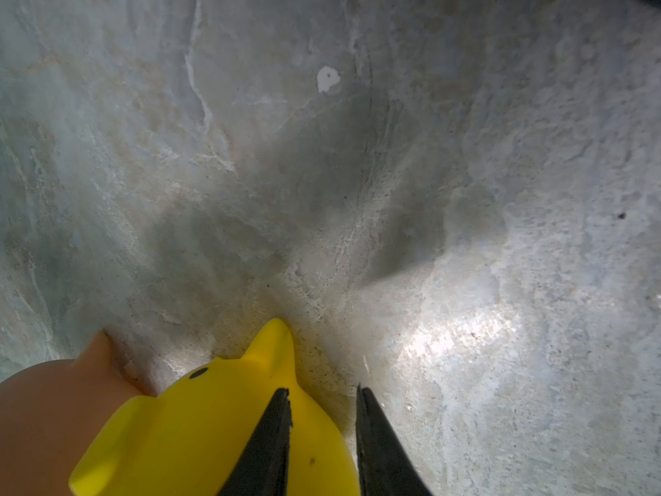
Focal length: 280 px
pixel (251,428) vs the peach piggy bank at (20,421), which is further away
the peach piggy bank at (20,421)
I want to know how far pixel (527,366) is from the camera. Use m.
roughly 0.118 meters
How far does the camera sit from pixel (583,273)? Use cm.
roughly 10.2 centimeters
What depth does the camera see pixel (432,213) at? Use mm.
roughly 111 millimeters
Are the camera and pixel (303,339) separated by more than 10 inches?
no
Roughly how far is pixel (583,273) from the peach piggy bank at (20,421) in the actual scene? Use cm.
roughly 27.4 centimeters
